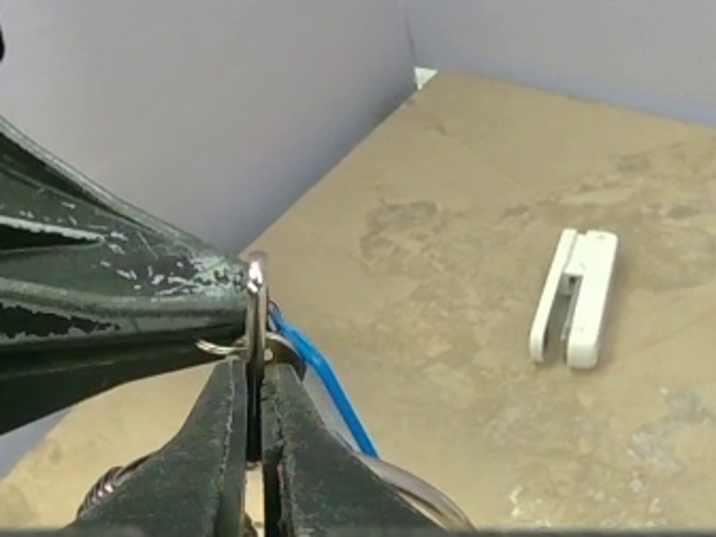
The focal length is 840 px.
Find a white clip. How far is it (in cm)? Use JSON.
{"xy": [578, 282], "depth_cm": 53.7}
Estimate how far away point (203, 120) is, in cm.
65.9
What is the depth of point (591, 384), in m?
0.509
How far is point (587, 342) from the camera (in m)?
0.500
